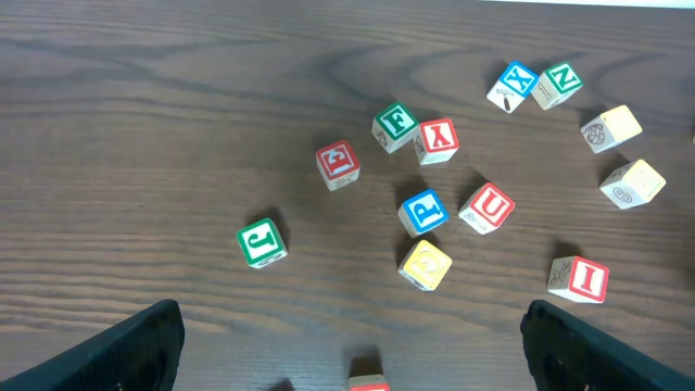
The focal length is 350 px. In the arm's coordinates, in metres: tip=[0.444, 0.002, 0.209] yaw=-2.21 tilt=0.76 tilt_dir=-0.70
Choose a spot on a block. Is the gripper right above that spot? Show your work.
Block: at (631, 186)
Where the gripper would land: (333, 310)
Offset right in the picture ≈ 0.260 m
Offset up in the picture ≈ 0.106 m
Picture right, in the arm's axes = (cos(yaw), sin(yaw)) = (cos(-2.21), sin(-2.21)) = (-0.597, -0.803)
Picture up, in the arm's axes = (-sin(yaw), cos(yaw)) = (0.803, -0.597)
Move = offset right × picture right + offset up × picture up = 0.260 × (-0.597, -0.803) + 0.106 × (0.803, -0.597) = (-0.070, -0.272) m
Target = tip + move = (0.444, 0.002) + (-0.070, -0.272) = (0.374, -0.270) m
Length of the move = √((-0.070)² + (-0.272)²) = 0.281 m
Lined up (within 0.02 m)? 0.281 ≥ 0.02, so no
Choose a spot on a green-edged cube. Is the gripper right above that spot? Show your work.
Green-edged cube: at (258, 238)
Where the gripper would land: (333, 310)
Offset right in the picture ≈ -0.062 m
Offset up in the picture ≈ 0.055 m
Picture right, in the arm's axes = (cos(yaw), sin(yaw)) = (cos(-2.21), sin(-2.21)) = (-0.597, -0.803)
Picture up, in the arm's axes = (-sin(yaw), cos(yaw)) = (0.803, -0.597)
Move = offset right × picture right + offset up × picture up = -0.062 × (-0.597, -0.803) + 0.055 × (0.803, -0.597) = (0.081, 0.017) m
Target = tip + move = (0.444, 0.002) + (0.081, 0.017) = (0.525, 0.019) m
Length of the move = √(0.081² + 0.017²) = 0.083 m
Lined up (within 0.02 m)? 0.083 ≥ 0.02, so no
